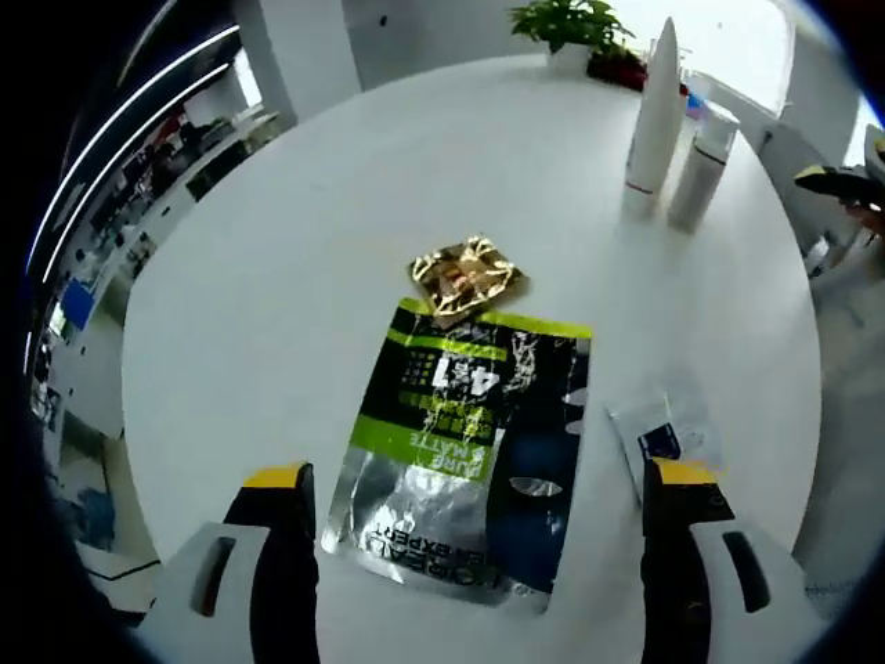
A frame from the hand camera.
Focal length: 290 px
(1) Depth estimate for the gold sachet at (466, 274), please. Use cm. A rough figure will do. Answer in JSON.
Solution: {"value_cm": 19}
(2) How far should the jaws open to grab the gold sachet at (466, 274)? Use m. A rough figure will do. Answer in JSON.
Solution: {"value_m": 0.06}
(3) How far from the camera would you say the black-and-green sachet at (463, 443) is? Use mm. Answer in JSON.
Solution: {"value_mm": 137}
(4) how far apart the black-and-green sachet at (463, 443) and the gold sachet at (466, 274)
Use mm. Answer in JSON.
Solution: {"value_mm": 107}
